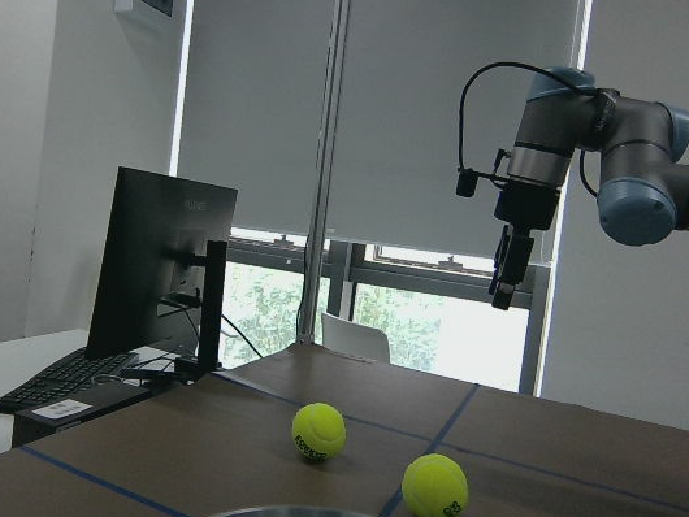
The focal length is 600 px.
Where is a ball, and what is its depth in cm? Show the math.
Pixel: (436, 489)
Edge pixels: (402, 488), (467, 488)
Size in the image = 467 - 402 = 65 px
Real size ≈ 6.8 cm
Distance from the camera = focal length * real size / size in the image = 600 * 6.8 / 65 = 62.8 cm
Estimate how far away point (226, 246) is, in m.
1.17
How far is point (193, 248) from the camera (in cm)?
122.7
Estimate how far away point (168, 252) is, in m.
1.13
